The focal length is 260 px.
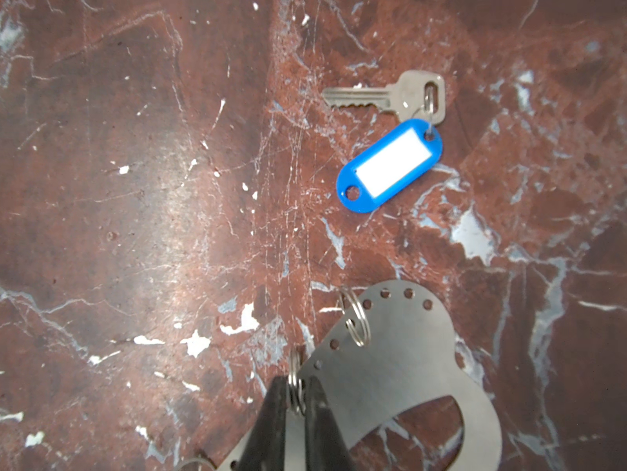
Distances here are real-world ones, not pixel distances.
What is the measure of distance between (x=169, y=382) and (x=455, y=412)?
11.8 centimetres

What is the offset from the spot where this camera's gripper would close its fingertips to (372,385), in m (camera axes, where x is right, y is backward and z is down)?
(0.033, -0.015, 0.005)

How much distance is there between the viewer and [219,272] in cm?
11.4

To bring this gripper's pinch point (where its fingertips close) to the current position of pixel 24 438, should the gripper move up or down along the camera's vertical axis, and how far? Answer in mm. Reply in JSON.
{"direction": "down", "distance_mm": 32}

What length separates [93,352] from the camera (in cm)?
10.9

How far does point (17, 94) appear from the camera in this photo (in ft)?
0.401

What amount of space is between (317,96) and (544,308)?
126 mm

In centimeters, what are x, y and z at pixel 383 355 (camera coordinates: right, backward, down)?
(2.8, -11.0, 4.5)

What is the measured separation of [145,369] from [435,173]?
0.149 metres

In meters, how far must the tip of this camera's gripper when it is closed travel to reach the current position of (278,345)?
0.020

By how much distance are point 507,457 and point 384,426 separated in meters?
0.047

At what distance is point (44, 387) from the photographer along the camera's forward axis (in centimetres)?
10.7

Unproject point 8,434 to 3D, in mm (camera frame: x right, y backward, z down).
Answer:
(-135, -105, 82)

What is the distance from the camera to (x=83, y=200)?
117 millimetres

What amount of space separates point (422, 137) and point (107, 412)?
0.575 feet

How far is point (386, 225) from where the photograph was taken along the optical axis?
117 millimetres

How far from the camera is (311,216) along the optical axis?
117mm

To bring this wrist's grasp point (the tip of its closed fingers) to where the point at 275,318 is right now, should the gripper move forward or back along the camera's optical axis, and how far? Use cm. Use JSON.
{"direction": "forward", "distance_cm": 1.9}

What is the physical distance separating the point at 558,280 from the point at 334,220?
0.092 meters

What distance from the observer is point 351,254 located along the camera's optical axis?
0.116m

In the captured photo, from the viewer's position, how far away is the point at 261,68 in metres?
0.125

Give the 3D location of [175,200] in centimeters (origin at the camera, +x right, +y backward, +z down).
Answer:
(-6.4, -11.7, -1.5)
